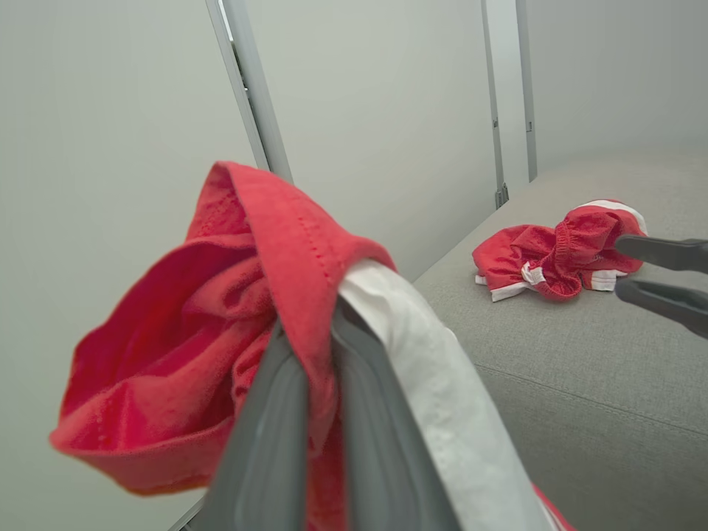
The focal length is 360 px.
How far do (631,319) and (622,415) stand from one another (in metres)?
0.124

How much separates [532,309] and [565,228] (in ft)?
0.381

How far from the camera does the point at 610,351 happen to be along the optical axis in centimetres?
40.6

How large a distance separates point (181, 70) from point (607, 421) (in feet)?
2.452

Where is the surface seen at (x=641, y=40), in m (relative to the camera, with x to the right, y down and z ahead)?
(0.816, -0.637, 0.994)

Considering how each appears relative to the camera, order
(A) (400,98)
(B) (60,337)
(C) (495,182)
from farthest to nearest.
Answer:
1. (C) (495,182)
2. (A) (400,98)
3. (B) (60,337)

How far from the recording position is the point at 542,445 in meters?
0.411

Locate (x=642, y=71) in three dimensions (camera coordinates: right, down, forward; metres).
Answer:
(0.842, -0.564, 1.033)

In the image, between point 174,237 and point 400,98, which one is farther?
point 400,98

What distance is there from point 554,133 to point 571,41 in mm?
297

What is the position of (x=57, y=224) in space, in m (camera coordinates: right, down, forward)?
(-0.409, -0.056, 0.464)

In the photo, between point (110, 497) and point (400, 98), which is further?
point (400, 98)

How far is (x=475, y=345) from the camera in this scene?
48.4 centimetres

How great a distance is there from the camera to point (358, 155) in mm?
903

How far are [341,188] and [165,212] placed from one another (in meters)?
0.420

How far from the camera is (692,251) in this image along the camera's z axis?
17.3cm

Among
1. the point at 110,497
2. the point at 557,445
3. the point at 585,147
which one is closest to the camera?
the point at 557,445

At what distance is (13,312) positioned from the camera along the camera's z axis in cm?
43.8

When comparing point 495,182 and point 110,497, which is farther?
point 495,182

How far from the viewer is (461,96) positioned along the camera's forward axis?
1.248 metres

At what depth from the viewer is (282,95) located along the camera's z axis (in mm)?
714

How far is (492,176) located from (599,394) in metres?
1.279

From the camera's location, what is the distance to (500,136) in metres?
1.476
